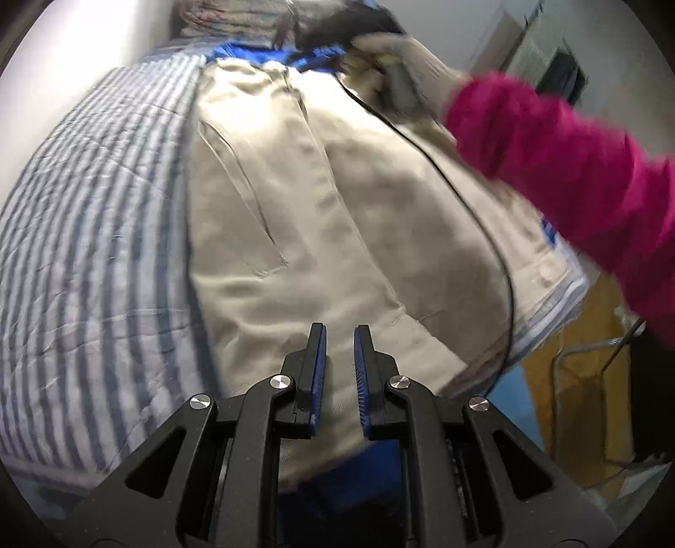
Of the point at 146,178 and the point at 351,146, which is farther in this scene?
the point at 351,146

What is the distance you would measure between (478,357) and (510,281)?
11.7cm

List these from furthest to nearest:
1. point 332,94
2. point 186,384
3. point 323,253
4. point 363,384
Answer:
point 332,94 > point 323,253 > point 186,384 > point 363,384

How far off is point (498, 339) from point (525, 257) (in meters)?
0.17

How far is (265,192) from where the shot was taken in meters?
0.16

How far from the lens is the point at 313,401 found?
72mm

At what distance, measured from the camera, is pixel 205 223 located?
143 mm

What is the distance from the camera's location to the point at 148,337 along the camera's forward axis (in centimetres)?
12.0

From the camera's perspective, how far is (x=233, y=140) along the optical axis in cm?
17.1

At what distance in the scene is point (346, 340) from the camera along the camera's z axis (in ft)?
0.42

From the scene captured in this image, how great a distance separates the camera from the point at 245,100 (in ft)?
0.76

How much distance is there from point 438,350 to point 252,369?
3.87 inches

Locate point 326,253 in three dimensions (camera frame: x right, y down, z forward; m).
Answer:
(-0.007, -0.009, 0.163)

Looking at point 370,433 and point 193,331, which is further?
point 193,331

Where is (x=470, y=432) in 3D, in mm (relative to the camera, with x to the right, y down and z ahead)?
(37, 46, 54)

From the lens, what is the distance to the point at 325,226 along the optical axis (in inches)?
6.90

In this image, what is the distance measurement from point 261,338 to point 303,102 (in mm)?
292

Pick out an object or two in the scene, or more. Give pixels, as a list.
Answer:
- magenta sleeve [569,169]
- bed [93,236]
